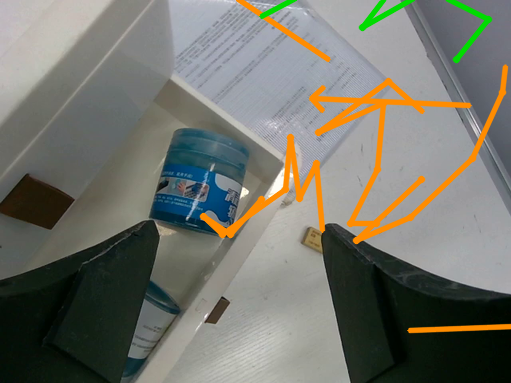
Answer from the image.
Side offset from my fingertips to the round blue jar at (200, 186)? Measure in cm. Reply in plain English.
Measured sideways from the fingers, the position of the round blue jar at (200, 186) is 3.0 cm to the left.
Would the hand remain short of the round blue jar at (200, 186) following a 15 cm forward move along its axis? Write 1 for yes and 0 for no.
0
